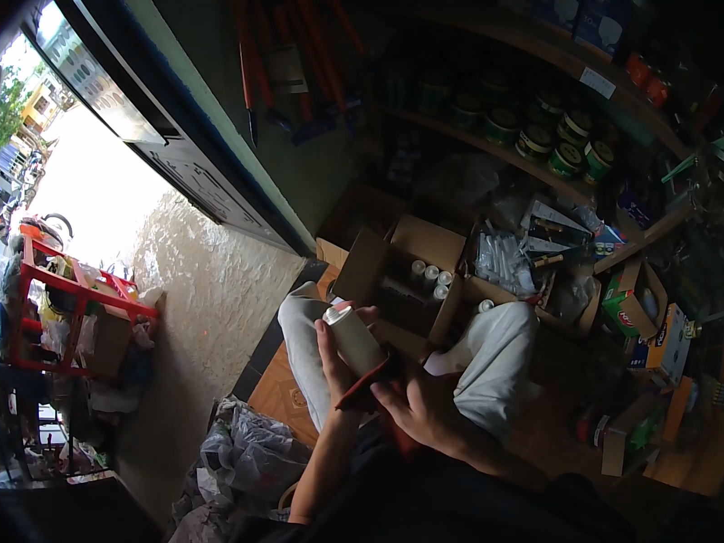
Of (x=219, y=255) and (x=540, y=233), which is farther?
(x=219, y=255)

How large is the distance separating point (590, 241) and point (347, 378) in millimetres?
1009

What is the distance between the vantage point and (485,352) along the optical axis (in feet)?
2.065

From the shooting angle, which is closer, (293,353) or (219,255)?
(293,353)

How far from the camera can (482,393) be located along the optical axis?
1.746 ft

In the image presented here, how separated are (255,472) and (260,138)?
1.042 m

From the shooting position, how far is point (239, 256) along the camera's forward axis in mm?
1320

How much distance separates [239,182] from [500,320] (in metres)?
0.814

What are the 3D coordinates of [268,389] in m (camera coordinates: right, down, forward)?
(-0.404, 0.508, 1.074)

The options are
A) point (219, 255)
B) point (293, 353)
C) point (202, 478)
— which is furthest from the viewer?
point (219, 255)

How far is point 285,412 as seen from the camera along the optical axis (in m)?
1.024

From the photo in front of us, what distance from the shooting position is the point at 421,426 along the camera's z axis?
0.948 feet

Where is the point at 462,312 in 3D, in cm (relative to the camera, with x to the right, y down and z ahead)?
(37.7, 15.2, 98.6)

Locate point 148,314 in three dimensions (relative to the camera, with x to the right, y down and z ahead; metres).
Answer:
(-1.172, 0.232, 1.178)

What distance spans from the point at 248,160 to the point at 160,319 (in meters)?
1.220

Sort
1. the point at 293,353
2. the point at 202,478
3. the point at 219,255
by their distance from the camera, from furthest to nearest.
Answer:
the point at 219,255 → the point at 202,478 → the point at 293,353

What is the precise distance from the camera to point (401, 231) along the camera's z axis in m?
0.938

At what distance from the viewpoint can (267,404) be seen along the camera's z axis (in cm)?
104.7

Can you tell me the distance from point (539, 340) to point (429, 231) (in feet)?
2.083

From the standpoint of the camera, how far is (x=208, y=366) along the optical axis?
45.39 inches

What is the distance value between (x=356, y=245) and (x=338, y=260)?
6.20 inches

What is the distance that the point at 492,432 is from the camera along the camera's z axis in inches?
18.33

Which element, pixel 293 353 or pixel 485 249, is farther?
pixel 485 249
